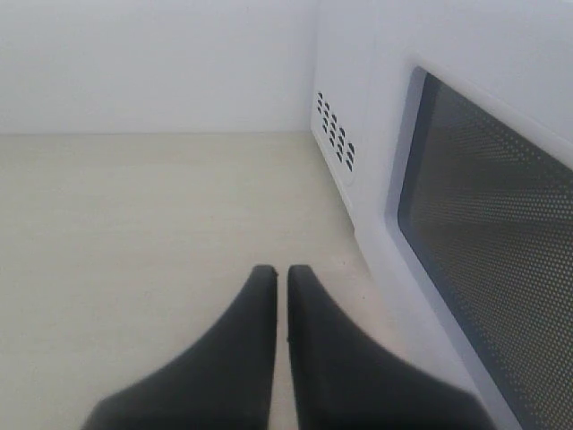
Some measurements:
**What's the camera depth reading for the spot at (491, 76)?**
Roughly 213mm from the viewpoint.

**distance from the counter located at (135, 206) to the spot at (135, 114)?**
About 183mm.

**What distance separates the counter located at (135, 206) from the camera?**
The camera is 496mm from the counter located at (135, 206).

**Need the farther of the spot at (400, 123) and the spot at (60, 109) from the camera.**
The spot at (60, 109) is further.

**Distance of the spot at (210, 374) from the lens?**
It's roughly 63mm from the lens.

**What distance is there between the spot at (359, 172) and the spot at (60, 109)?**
Around 430mm.

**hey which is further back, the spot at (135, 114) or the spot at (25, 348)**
It's the spot at (135, 114).

